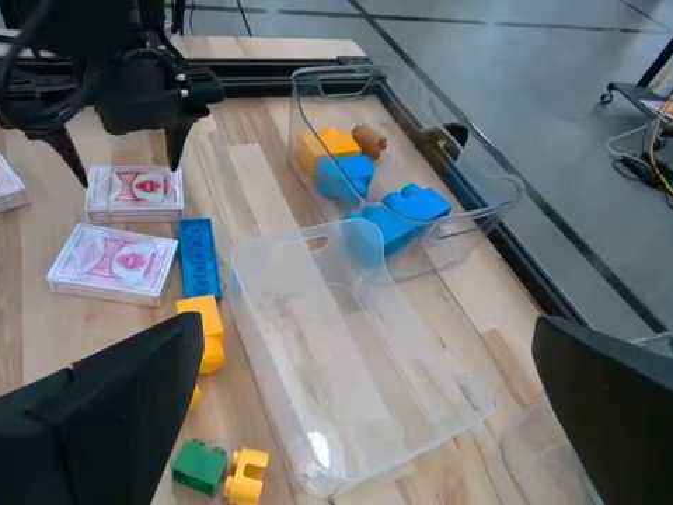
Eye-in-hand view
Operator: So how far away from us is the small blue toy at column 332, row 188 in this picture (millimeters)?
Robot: It's 508 mm away.
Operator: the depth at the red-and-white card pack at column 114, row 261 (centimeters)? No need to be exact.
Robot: It's 40 cm away.
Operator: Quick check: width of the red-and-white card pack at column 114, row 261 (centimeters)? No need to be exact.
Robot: About 9 cm.
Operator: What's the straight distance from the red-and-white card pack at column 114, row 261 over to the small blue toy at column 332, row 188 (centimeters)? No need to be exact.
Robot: About 23 cm.
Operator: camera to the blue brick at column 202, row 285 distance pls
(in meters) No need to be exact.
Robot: That's 0.41 m.
